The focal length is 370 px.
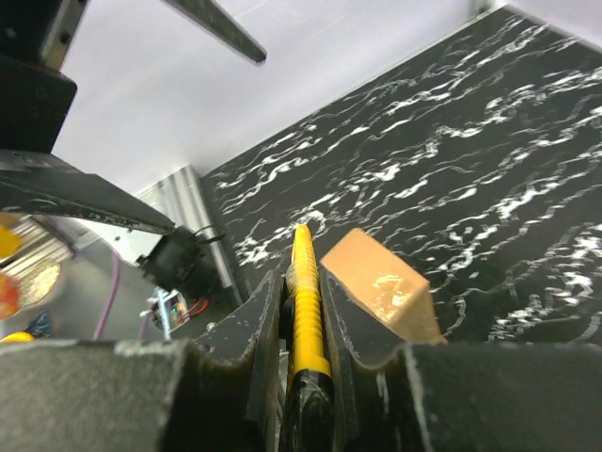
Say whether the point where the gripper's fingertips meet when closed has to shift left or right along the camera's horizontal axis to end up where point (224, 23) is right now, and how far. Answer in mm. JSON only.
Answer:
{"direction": "left", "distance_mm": 31}

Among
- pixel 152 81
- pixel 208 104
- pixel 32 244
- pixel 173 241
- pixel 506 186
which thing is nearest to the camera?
pixel 173 241

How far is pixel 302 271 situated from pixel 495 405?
11.1 centimetres

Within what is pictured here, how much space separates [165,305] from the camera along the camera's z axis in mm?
624

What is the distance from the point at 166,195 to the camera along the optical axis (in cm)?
77.6

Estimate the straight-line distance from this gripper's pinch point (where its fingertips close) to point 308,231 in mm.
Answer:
38

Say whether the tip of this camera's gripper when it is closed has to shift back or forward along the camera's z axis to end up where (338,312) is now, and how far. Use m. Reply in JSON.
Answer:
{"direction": "back", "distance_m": 0.052}

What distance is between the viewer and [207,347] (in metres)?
0.074

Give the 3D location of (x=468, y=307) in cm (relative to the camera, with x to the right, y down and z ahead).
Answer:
(20.7, 9.8, 46.3)

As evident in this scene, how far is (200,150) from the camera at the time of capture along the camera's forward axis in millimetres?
798

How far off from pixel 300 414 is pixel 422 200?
0.523 metres

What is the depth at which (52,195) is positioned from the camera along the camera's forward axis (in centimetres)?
14.4

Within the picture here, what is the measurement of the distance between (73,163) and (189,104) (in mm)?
251

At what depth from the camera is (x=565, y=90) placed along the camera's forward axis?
0.589 meters

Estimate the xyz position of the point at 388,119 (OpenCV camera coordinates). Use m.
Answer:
(0.155, -0.206, 0.685)

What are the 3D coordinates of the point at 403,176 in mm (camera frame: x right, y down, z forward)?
(161, -88, 604)

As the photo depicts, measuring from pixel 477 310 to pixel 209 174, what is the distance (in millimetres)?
560

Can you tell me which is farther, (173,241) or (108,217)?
(173,241)

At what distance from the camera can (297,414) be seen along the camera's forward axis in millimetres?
87

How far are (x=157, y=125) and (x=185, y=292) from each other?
0.359m

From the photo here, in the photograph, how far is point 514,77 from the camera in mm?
638

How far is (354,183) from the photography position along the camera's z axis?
0.630 metres

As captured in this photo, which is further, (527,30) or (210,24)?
(527,30)

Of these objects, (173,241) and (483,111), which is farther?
(483,111)

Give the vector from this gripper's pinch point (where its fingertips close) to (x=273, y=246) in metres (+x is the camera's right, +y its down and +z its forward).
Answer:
(-0.051, 0.007, 0.466)

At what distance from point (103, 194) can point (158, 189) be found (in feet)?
2.206

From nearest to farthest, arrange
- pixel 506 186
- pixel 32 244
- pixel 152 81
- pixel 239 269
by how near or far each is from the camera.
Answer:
pixel 506 186, pixel 239 269, pixel 152 81, pixel 32 244
